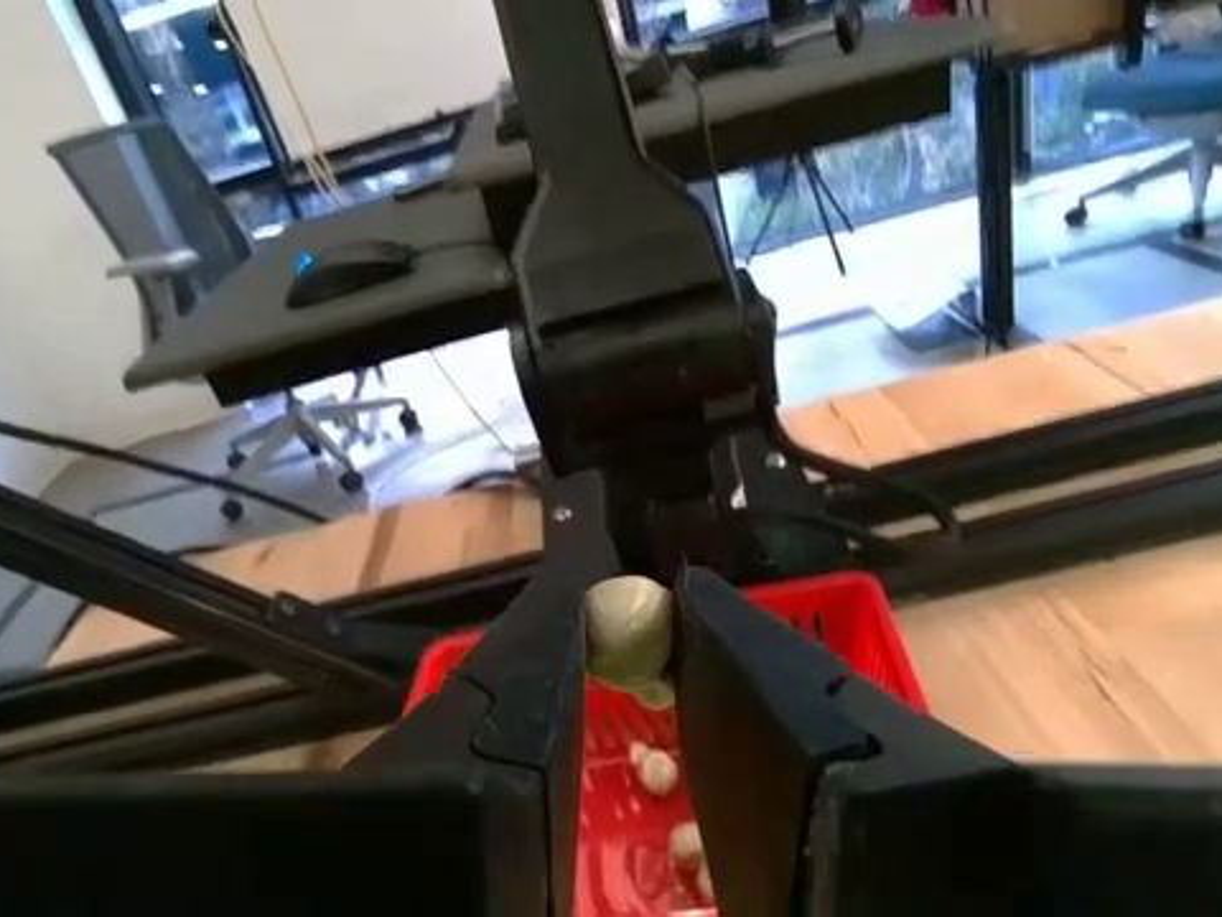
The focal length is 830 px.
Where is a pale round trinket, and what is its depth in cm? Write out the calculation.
Location: (622, 627)
Edge pixels: (628, 576), (628, 691)
Size in pixels = 691 - 576 = 115 px
Physical size: about 1.4 cm
Distance from the camera = focal length * physical size / size in pixels = 830 * 1.4 / 115 = 10.1 cm
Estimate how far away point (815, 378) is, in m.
2.31
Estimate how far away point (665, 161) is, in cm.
65.8
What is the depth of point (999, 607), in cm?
31.0
